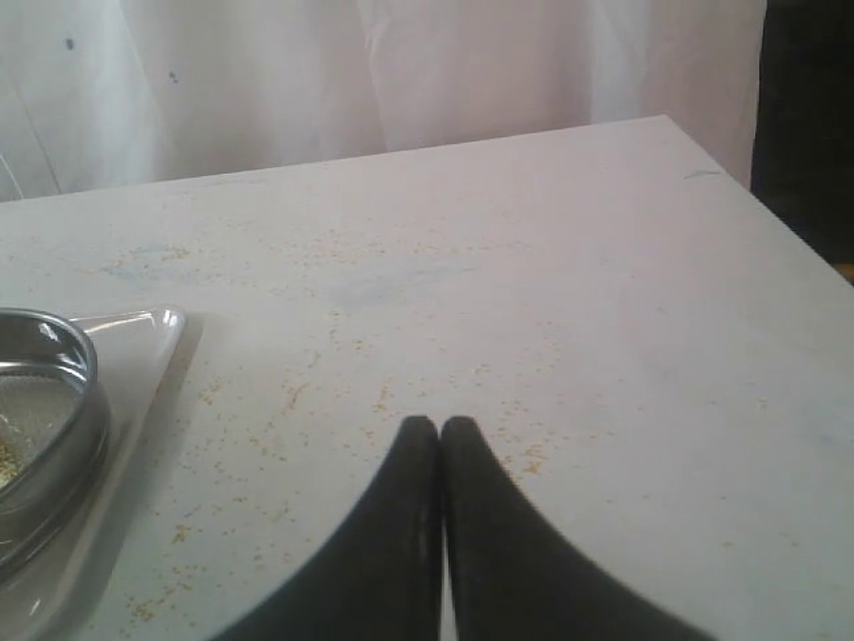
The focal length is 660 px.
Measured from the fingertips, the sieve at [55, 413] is 349 mm away.
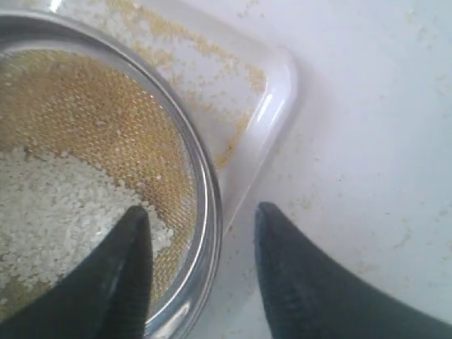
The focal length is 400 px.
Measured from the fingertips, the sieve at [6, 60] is 168 mm away.
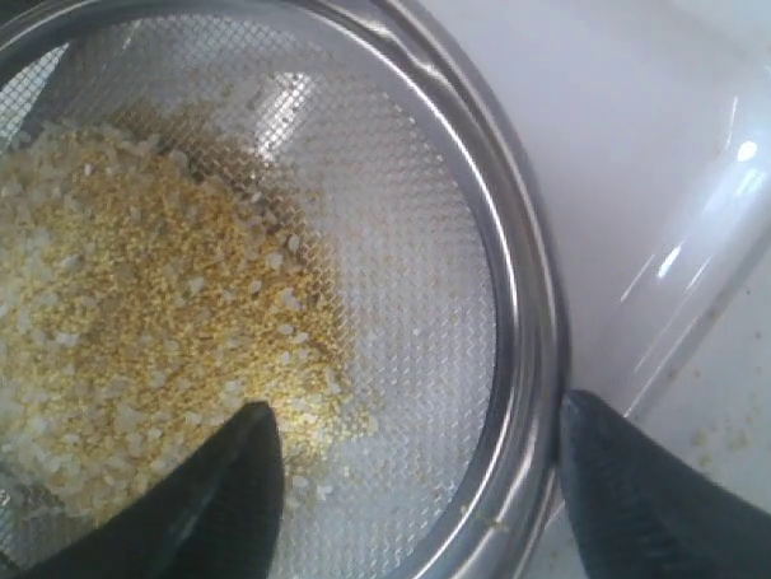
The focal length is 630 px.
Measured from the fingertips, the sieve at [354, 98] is 101 mm away.
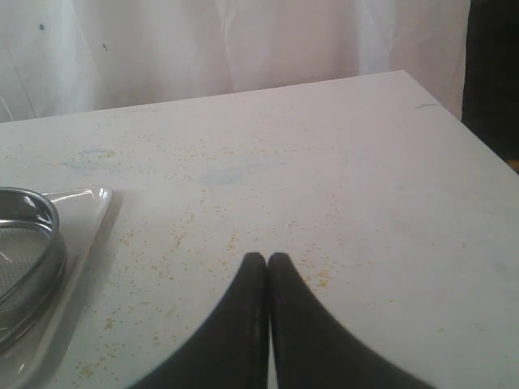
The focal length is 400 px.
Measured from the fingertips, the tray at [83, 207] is 386 mm away.
